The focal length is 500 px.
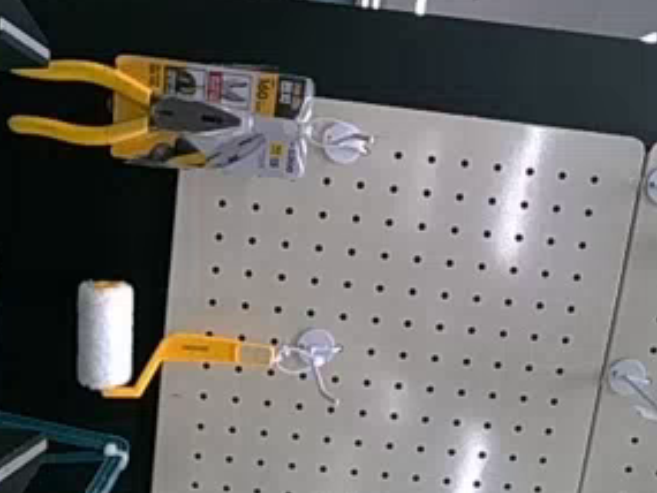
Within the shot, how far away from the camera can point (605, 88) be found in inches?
17.88

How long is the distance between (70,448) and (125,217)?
0.229 m

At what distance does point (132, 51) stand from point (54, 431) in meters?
0.318

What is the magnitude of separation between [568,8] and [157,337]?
1148mm

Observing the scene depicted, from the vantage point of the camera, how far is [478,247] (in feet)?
1.470

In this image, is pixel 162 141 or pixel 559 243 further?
pixel 559 243

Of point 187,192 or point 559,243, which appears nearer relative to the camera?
point 187,192

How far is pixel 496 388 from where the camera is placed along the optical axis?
0.464 meters

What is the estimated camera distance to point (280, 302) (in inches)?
17.22

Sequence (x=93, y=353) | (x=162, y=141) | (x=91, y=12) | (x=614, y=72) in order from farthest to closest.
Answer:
1. (x=614, y=72)
2. (x=91, y=12)
3. (x=93, y=353)
4. (x=162, y=141)

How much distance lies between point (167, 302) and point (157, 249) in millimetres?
49

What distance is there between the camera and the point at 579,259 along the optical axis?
45.7 cm

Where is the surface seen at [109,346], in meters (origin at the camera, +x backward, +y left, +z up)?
(-0.372, 0.170, -0.078)

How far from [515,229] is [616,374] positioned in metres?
0.165

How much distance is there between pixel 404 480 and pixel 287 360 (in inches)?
6.26

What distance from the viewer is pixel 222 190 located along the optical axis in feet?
1.393

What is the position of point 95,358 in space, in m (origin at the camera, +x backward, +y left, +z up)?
(-0.370, 0.180, -0.086)

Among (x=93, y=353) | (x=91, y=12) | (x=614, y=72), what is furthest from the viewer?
(x=614, y=72)

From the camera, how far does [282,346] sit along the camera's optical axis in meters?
0.440

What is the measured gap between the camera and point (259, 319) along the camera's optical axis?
17.21 inches

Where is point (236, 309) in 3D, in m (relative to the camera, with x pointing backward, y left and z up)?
(-0.435, 0.082, -0.056)

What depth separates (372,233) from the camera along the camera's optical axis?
43.8 cm

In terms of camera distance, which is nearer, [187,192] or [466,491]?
[187,192]
